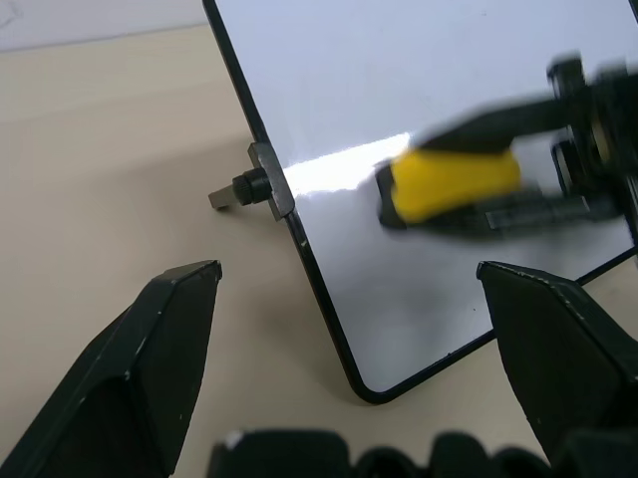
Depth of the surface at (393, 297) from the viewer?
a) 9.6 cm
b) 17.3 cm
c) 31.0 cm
b
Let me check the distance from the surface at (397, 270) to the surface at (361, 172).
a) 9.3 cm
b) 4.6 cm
b
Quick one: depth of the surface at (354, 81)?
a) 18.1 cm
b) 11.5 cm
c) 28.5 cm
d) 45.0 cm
a
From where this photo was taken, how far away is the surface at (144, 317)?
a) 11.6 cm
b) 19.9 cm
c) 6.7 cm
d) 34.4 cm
c
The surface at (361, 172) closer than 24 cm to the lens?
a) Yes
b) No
a
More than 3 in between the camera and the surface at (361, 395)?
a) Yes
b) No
a
